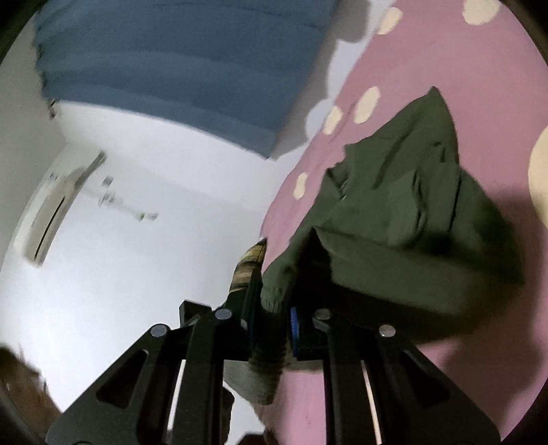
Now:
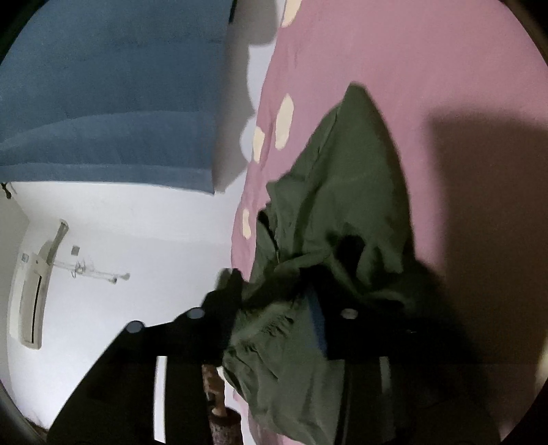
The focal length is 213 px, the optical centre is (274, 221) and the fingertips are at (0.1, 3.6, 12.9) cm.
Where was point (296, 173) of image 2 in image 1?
[380, 135]
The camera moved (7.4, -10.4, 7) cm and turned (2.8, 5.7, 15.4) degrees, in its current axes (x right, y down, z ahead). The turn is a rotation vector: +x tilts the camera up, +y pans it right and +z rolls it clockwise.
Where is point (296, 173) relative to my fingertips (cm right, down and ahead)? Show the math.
Same point in image 1: (380, 135)
Lens distortion: too large to triangulate
Depth ≈ 22.9 cm
Right of the camera ≈ 2.4 cm
Down from the camera ≈ -5.4 cm
From the fingertips = (right, down, depth) - fingertips = (2.4, -5.4, 22.9) - (0.1, 3.6, 12.9) = (2.3, -9.0, 10.0) cm
Is that point where the fingertips would close? no
